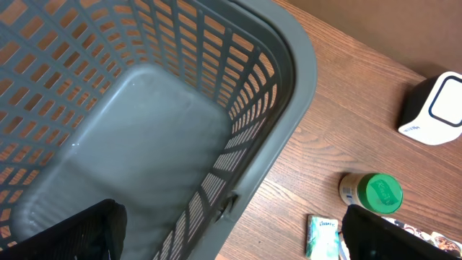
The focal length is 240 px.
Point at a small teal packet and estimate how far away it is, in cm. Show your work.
Pixel: (323, 235)
Endpoints: (307, 237), (338, 237)
Size in the image = 338 - 307 = 31 px
True size ≈ 5.5 cm
Depth = focal length * true size / size in the image = 240 * 5.5 / 31 = 42.6 cm
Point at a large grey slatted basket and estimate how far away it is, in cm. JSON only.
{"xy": [289, 94], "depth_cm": 18.9}
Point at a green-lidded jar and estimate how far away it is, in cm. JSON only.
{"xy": [372, 194], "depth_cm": 38.2}
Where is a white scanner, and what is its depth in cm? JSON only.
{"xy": [440, 108], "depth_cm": 43.9}
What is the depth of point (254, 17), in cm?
20.4
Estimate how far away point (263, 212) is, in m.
0.443
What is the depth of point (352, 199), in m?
0.420
